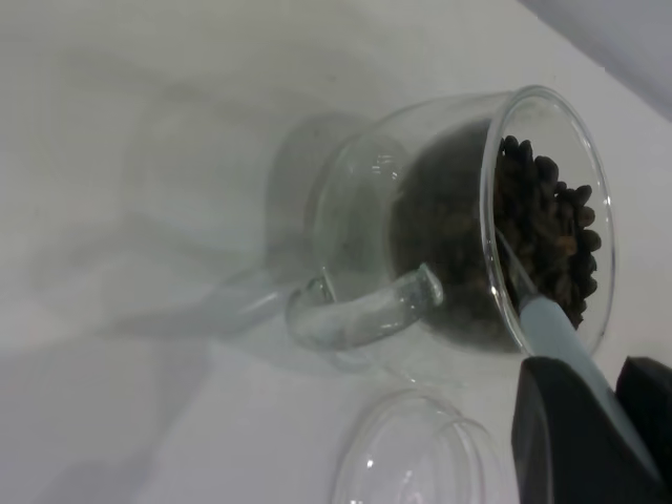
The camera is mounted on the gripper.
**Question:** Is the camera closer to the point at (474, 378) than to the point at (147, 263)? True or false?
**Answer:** False

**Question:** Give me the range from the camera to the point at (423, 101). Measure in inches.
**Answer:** 11.5 in

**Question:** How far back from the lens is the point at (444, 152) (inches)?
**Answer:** 7.8 in

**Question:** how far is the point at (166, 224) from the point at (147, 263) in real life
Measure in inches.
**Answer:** 0.5 in

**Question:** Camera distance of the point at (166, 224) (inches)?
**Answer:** 7.6 in

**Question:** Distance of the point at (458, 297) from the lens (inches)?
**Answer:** 7.2 in

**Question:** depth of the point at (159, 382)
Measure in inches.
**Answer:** 7.3 in

